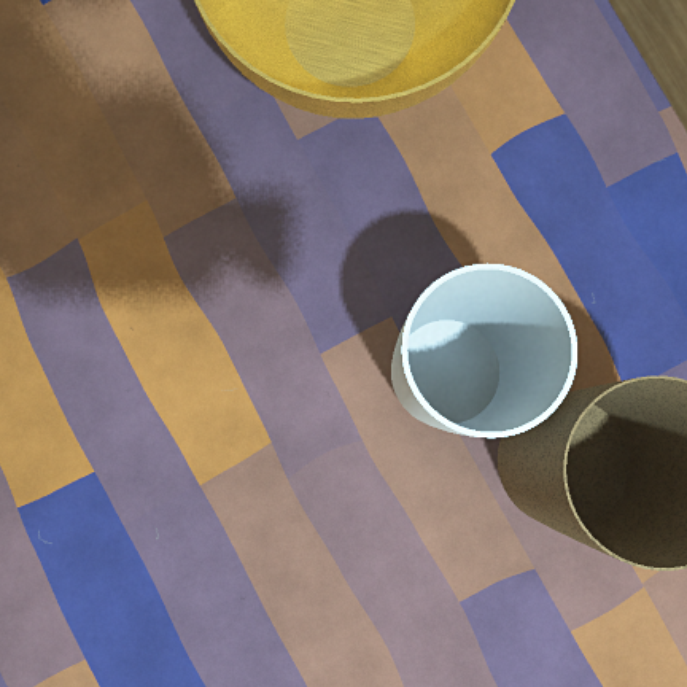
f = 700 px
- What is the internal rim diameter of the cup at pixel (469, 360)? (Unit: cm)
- 6.8 centimetres
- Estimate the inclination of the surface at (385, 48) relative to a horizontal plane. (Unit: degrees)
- 0°
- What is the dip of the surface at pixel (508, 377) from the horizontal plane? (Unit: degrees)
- 86°
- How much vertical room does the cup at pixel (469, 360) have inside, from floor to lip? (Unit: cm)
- 10.3 centimetres
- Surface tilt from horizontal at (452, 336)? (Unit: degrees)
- 0°
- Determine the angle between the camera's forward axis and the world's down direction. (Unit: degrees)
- 8°
